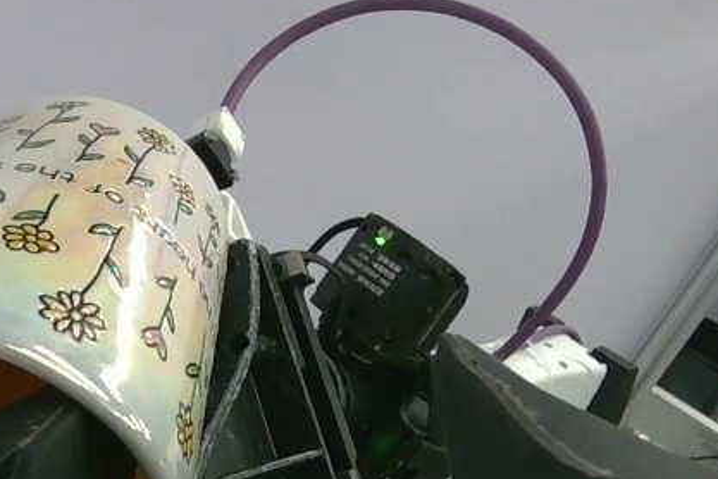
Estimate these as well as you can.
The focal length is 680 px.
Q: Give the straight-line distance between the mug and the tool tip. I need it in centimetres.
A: 5.5 cm.
